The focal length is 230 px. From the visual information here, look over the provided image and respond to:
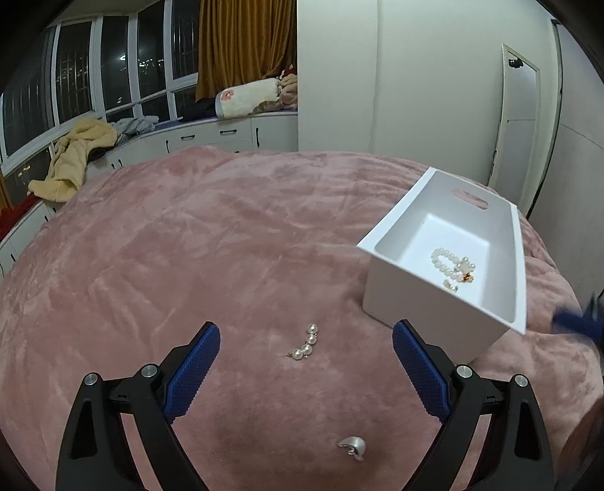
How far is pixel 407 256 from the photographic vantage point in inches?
13.11

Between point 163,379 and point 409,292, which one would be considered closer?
point 163,379

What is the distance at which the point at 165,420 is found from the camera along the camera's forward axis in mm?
45

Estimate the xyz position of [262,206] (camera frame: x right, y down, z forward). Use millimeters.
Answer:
(-78, -102, 427)

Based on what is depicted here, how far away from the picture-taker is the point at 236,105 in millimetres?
1226

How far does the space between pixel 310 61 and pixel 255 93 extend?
1.727ft

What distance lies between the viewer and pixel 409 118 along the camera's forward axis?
98.7cm

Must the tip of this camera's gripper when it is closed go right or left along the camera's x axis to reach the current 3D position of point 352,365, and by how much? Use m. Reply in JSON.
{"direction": "right", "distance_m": 0.050}

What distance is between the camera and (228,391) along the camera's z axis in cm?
19.1

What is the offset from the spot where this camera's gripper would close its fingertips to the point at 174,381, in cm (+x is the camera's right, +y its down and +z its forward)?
(-4.4, 0.7, -6.8)

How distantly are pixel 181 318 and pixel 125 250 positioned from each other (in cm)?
19.2

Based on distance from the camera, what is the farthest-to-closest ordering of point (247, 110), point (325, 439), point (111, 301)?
1. point (247, 110)
2. point (111, 301)
3. point (325, 439)

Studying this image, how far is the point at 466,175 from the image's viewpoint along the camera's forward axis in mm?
1128

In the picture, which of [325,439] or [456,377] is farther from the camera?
[325,439]

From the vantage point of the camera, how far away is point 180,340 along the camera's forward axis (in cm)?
22.4

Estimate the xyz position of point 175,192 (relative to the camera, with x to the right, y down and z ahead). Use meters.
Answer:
(-0.302, -0.160, 0.468)

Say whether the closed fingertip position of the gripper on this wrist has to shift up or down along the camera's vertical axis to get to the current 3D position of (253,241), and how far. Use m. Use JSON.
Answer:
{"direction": "up", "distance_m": 0.063}

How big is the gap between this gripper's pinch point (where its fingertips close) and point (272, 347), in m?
0.12

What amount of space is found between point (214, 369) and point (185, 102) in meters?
2.54

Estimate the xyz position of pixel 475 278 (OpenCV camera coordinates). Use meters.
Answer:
(0.270, 0.029, 0.293)

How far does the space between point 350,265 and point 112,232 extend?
43.0cm

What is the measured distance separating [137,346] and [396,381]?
289mm

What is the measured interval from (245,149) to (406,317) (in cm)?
159.8

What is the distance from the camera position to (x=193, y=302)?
26.3cm

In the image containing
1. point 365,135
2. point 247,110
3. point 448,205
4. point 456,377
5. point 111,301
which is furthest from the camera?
point 247,110

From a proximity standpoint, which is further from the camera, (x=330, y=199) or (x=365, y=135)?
(x=365, y=135)

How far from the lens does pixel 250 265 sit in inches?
12.42
